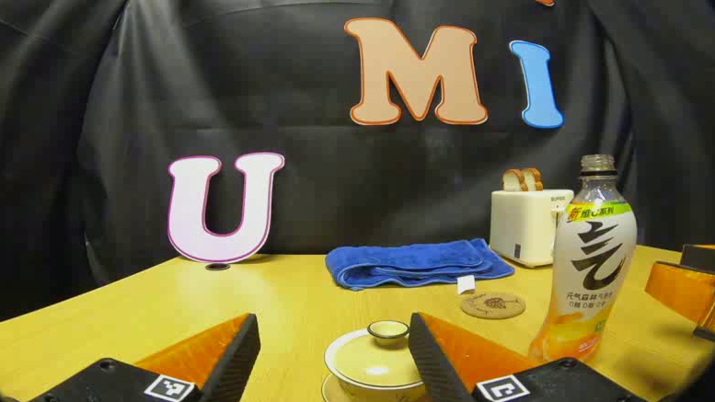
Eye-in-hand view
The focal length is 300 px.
Seen from the camera, the folded blue towel at pixel (416, 263) lies at a depth of 0.508 m.
Subtracting the depth of the round cork coaster at pixel (493, 304) from that of the white toaster at pixel (527, 222) gives 0.125 m.
From the viewpoint of this photo, the pale yellow teacup at pixel (381, 380) is 0.135 m away.
From where the picture was taken, the yellow wooden table at pixel (116, 313) is about 0.261 m away.
The distance between the lens and pixel (441, 246) is 0.607 m.
The estimated depth of pixel (98, 311) from the camera is 0.249 m.
Seen from the camera, pixel (241, 94) lies at a depth of 0.635 m.
Measured point to point, the white toaster at pixel (527, 222) and pixel (241, 94) are 0.699 m apart.
